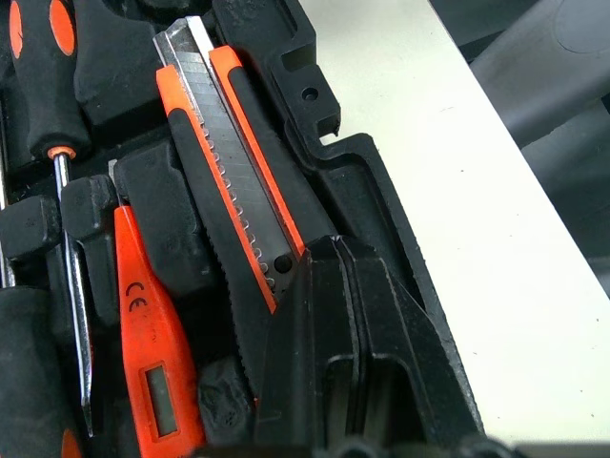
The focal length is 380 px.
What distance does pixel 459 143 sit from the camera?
0.392 ft

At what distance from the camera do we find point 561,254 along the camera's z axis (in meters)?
0.107

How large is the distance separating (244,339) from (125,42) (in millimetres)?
110

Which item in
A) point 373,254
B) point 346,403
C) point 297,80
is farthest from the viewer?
point 297,80

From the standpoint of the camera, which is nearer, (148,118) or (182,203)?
(182,203)

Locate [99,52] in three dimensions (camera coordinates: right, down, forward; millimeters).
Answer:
(-71, -61, 129)

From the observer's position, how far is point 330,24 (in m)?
0.138

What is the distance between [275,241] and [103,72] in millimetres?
87

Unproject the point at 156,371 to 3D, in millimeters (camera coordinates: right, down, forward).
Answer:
(-39, 37, 98)

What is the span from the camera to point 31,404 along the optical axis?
9.5 centimetres

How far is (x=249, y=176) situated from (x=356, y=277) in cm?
4.9

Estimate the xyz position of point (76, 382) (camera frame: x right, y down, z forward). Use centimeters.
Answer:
(-6.5, 4.3, 10.5)

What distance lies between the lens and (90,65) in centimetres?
12.8

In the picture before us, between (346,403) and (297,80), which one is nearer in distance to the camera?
(346,403)

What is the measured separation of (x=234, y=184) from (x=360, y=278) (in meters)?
0.051

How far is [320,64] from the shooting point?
0.436ft

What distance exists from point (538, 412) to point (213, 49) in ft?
0.471

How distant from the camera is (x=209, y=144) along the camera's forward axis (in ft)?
0.371

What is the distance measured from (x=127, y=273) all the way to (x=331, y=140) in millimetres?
73

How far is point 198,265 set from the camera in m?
0.105

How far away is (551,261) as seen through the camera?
106mm

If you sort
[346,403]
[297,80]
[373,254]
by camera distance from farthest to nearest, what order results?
[297,80] > [373,254] > [346,403]

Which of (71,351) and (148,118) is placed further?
(148,118)
